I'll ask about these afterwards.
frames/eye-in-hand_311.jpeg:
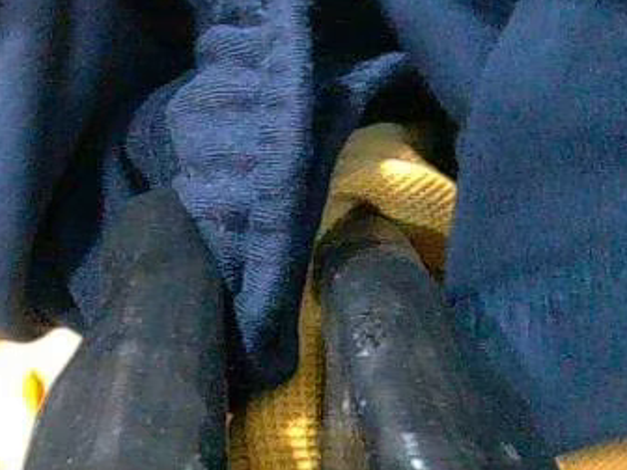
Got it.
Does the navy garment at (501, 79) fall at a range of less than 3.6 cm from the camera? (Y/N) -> N
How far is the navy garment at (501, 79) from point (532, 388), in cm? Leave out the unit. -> 3.4
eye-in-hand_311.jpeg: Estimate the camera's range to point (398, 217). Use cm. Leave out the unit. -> 9.2
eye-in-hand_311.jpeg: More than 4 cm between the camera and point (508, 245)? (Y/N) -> Y
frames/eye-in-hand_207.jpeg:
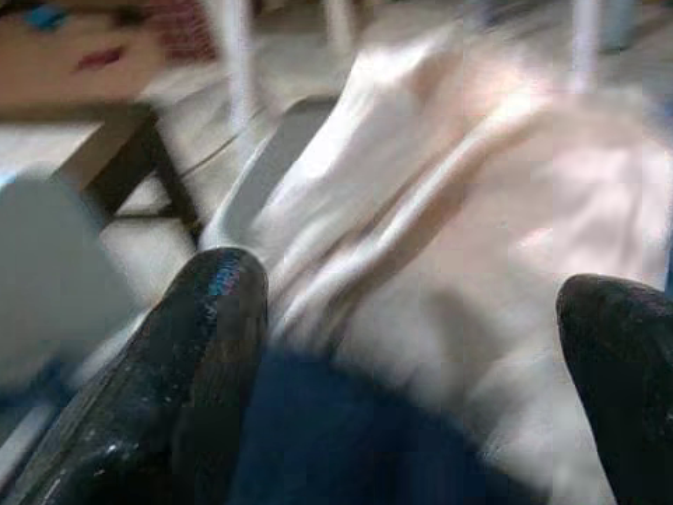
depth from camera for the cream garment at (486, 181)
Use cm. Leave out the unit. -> 18.6
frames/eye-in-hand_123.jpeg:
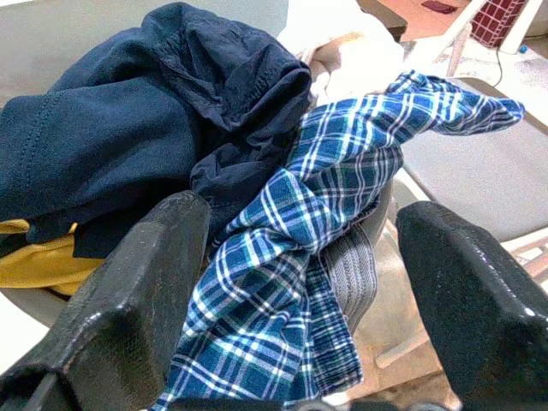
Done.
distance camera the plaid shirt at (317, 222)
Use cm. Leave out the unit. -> 17.7
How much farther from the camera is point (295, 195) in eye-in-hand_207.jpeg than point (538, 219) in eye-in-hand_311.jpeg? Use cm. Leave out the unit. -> 12.4
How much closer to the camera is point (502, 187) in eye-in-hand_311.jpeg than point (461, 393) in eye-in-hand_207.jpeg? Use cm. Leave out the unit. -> 10.6
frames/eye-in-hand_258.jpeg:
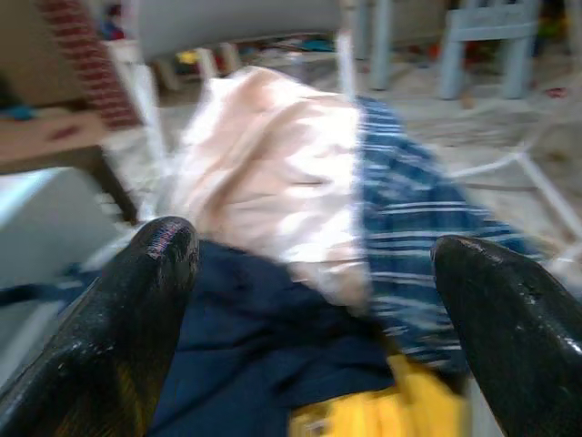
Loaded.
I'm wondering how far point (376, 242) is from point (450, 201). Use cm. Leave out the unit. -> 5.0
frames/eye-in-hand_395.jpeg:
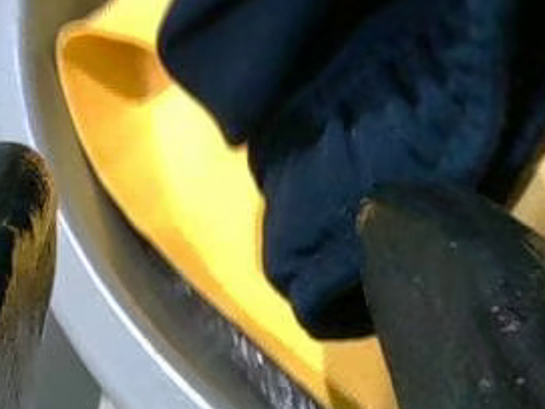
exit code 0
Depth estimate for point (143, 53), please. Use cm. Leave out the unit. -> 20.3
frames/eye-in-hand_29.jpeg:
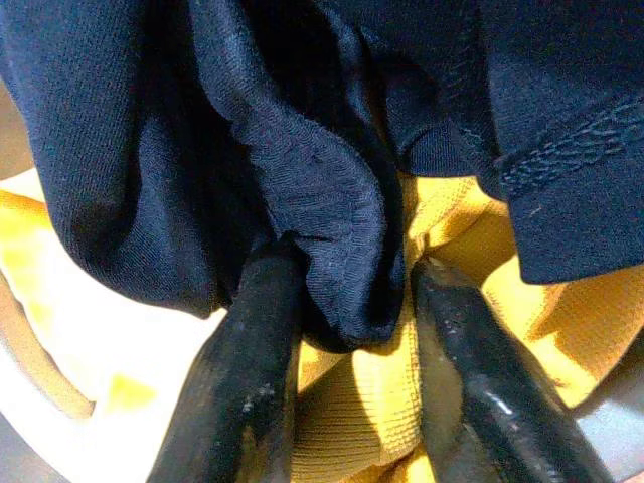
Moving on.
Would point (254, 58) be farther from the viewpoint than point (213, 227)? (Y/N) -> N
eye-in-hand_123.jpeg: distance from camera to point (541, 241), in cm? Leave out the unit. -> 43.9
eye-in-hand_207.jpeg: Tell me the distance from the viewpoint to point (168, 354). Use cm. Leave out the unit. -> 6.6
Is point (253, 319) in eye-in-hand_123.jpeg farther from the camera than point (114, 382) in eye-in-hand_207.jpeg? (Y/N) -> Y
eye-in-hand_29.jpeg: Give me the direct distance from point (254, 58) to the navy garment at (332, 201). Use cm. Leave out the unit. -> 3.4
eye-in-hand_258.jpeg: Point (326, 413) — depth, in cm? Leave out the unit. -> 23.4
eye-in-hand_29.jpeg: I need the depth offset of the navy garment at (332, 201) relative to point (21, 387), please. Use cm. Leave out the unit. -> -4.5
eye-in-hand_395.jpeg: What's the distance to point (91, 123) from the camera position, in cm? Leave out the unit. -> 20.3
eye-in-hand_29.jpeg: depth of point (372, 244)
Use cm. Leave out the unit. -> 8.4
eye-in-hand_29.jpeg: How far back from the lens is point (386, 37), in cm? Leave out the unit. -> 6.8
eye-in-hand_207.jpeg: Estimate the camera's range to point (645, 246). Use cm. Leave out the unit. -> 16.2
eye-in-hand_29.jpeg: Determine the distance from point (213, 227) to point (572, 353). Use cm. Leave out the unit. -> 8.8
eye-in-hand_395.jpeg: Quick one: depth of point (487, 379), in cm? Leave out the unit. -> 7.2
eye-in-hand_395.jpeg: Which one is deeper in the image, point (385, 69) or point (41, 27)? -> point (41, 27)
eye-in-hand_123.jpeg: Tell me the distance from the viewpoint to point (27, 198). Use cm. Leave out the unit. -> 16.8
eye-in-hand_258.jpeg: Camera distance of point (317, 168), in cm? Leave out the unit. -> 27.1
